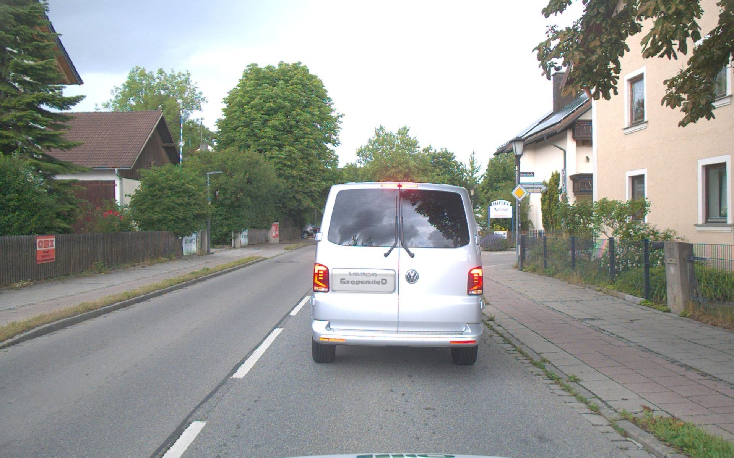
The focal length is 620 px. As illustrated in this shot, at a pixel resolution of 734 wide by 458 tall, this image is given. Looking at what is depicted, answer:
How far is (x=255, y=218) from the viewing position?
4121cm

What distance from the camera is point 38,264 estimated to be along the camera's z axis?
563 inches

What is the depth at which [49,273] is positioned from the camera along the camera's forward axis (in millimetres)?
14803

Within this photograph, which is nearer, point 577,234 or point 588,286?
point 588,286

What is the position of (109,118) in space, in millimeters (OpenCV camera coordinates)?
(-18517, -7184, 43324)

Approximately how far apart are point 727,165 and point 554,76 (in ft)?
31.1

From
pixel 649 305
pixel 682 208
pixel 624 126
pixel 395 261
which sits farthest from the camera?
pixel 624 126

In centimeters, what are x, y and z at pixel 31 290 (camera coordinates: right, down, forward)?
(-743, 135, 1344)

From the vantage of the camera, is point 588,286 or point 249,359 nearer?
point 249,359

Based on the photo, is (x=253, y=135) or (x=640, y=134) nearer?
(x=640, y=134)

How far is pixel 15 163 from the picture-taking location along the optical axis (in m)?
14.2

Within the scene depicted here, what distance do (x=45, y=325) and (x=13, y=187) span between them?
677 cm

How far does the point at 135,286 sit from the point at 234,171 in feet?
72.8

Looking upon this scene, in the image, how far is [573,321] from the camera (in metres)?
9.74

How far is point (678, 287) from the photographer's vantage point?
10.1 meters

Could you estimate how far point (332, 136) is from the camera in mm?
56770

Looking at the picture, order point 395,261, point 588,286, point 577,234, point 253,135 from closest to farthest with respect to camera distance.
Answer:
point 395,261, point 588,286, point 577,234, point 253,135

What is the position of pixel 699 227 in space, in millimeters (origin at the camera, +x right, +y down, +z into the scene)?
(8069, 44, 15255)

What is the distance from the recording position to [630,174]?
18.8m

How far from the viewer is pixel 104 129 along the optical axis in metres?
42.1

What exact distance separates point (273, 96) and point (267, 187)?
37.8 ft

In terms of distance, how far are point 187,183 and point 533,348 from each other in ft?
65.5

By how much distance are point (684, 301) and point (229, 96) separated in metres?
45.8
